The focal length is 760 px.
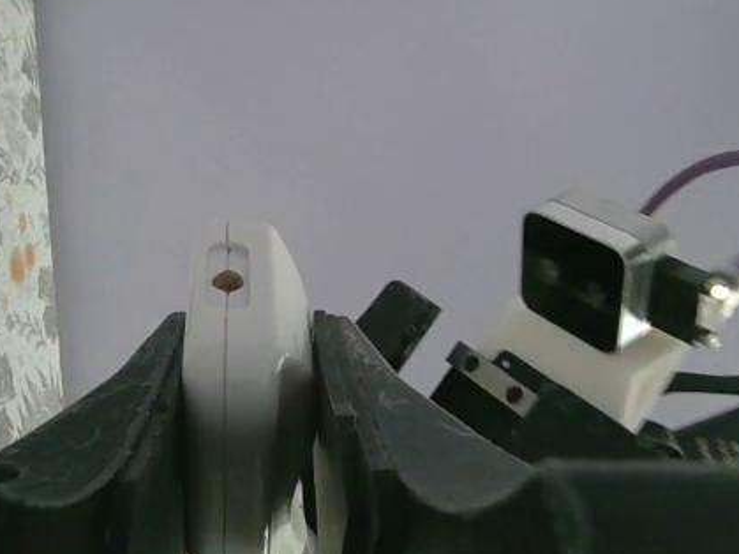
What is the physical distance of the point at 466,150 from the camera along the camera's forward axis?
0.921 meters

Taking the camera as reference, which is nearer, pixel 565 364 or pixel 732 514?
pixel 732 514

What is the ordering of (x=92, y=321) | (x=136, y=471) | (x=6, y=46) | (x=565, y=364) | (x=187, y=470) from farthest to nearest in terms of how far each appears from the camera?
(x=92, y=321)
(x=6, y=46)
(x=565, y=364)
(x=187, y=470)
(x=136, y=471)

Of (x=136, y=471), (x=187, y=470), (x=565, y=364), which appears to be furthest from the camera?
(x=565, y=364)

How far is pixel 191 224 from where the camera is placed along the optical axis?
0.895 metres

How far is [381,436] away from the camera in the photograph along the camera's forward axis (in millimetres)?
87

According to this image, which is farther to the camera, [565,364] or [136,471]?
[565,364]

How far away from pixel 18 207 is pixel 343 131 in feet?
1.259

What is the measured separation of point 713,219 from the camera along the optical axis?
36.84 inches

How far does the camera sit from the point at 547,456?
0.782 feet

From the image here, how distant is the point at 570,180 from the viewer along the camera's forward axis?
3.048 feet

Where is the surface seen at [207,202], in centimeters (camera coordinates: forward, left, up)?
(89.7, 19.7, 9.1)

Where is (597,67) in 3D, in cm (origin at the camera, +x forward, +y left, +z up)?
(93.4, -26.9, 25.2)

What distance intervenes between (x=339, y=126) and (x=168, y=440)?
84.6 cm

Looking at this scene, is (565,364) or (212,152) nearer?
(565,364)

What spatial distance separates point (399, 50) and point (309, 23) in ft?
0.375

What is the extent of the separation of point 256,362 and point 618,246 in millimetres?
157

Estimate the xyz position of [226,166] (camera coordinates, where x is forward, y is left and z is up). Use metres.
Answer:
(0.900, 0.174, 0.134)

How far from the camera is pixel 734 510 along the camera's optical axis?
36 millimetres

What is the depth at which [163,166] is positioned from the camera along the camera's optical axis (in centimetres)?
89.4

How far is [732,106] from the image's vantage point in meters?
0.943

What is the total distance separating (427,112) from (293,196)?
191 mm

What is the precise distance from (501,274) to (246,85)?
1.249 ft
